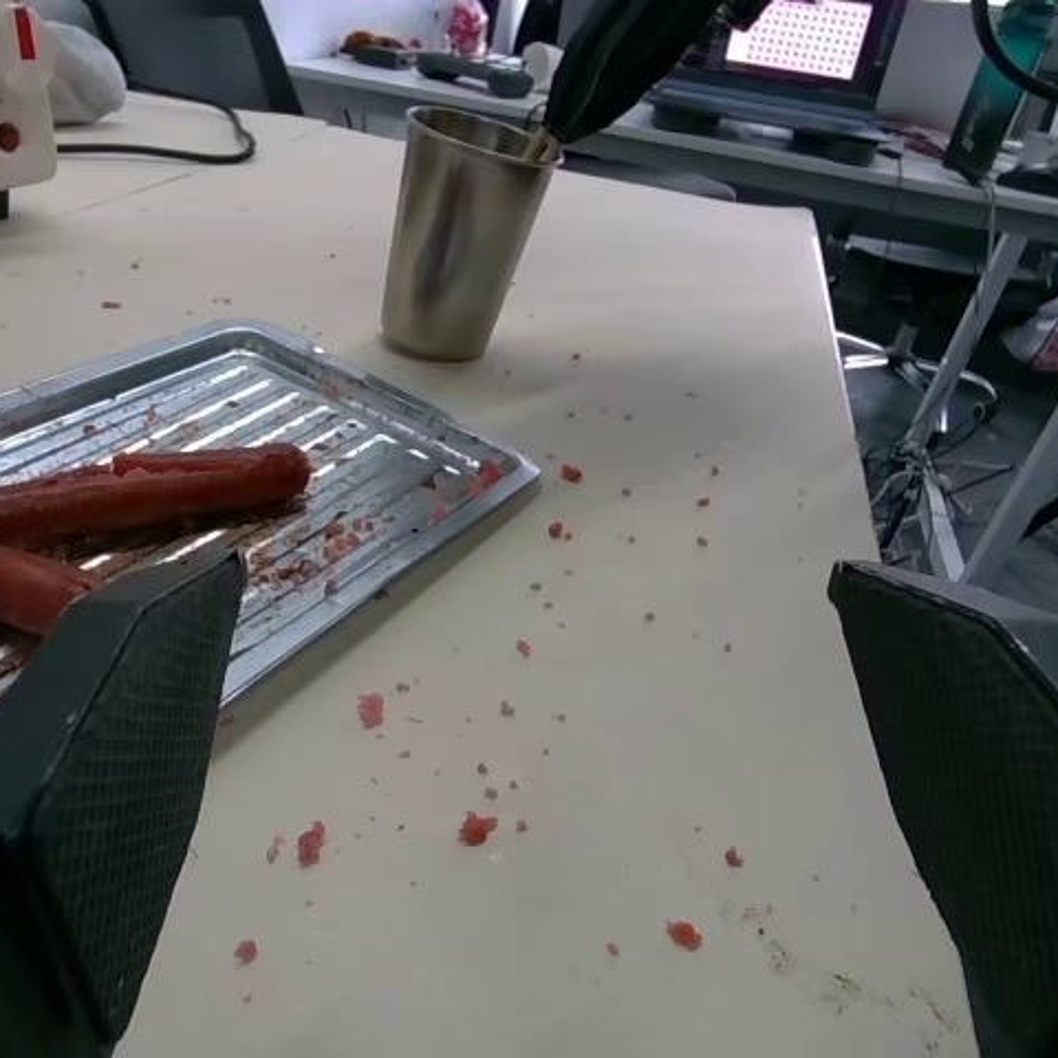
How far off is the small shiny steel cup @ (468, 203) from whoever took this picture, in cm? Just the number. 33.9
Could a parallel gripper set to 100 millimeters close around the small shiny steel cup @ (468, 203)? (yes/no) Yes
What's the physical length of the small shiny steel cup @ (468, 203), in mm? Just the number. 101
